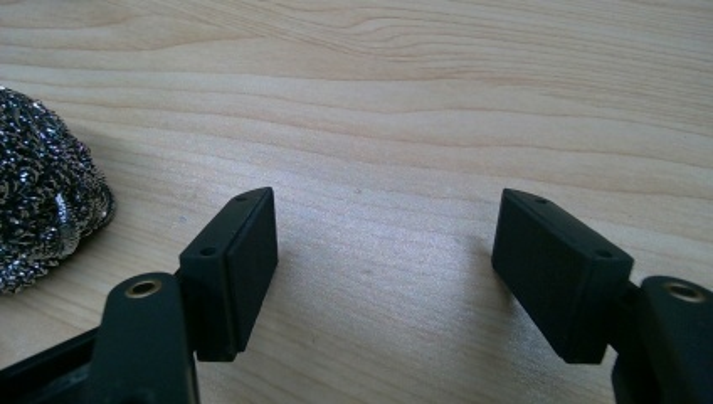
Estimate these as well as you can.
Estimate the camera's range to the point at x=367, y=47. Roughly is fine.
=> The point at x=367, y=47 sits about 15 cm away.
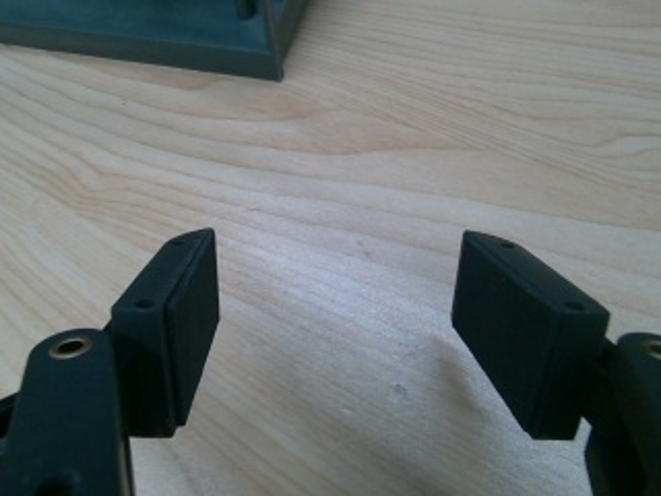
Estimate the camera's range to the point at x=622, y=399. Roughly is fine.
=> The point at x=622, y=399 sits about 6 cm away.
